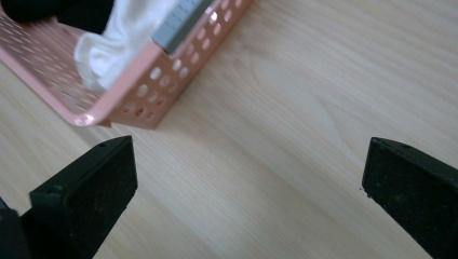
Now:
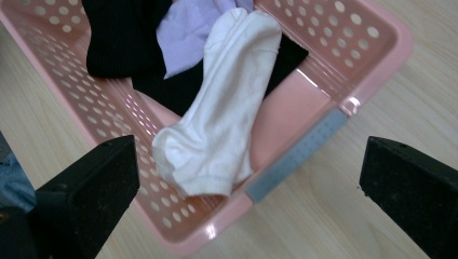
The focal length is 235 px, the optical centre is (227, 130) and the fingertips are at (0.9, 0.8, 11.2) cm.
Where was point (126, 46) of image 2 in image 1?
out of view
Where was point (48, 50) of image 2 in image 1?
out of view
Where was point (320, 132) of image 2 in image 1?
out of view
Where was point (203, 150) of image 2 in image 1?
[126, 47]
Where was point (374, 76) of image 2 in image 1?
out of view
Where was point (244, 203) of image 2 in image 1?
[149, 49]
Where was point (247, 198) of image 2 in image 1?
[152, 42]
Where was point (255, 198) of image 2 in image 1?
[162, 43]
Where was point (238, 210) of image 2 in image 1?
[144, 59]
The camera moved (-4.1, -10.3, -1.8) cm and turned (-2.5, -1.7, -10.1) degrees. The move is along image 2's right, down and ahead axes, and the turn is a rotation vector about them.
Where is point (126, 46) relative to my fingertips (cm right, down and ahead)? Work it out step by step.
In image 1: out of view, so can't triangulate
Depth ≈ 24.8 cm
Right of the camera = (x − centre x) × depth ÷ focal length = (126 − 227) × 24.8 ÷ 235 = -10.7 cm
Down from the camera = (y − centre y) × depth ÷ focal length = (46 − 130) × 24.8 ÷ 235 = -8.9 cm
Offset = (right, down, depth) − fingertips = (-10.7, -8.9, 24.8) − (0.9, 0.8, 11.2) = (-11.6, -9.7, 13.6) cm
Would the fingertips close on that exact spot? no
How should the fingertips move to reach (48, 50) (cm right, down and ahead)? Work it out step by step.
In image 1: out of view, so can't triangulate
Depth ≈ 22.5 cm
Right of the camera ≈ -17.4 cm
Down from the camera ≈ -7.8 cm
Offset = (right, down, depth) − fingertips = (-17.4, -7.8, 22.5) − (0.9, 0.8, 11.2) = (-18.3, -8.6, 11.3) cm
Would the fingertips close on that exact spot? no
